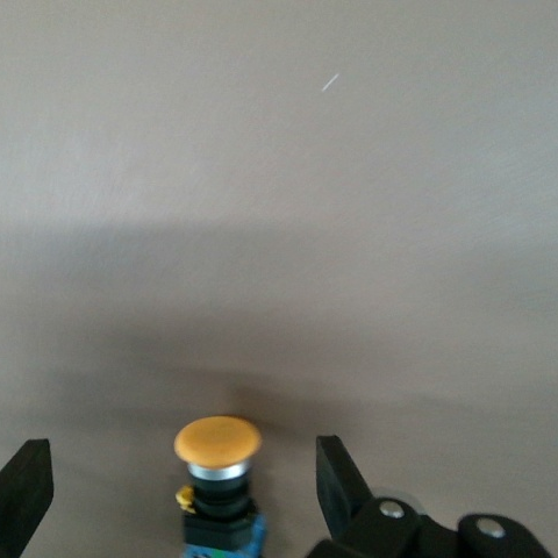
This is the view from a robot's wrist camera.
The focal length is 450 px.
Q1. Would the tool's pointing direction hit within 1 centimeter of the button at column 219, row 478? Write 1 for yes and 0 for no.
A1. 0

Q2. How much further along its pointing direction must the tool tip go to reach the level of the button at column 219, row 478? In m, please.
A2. 0.026 meters.

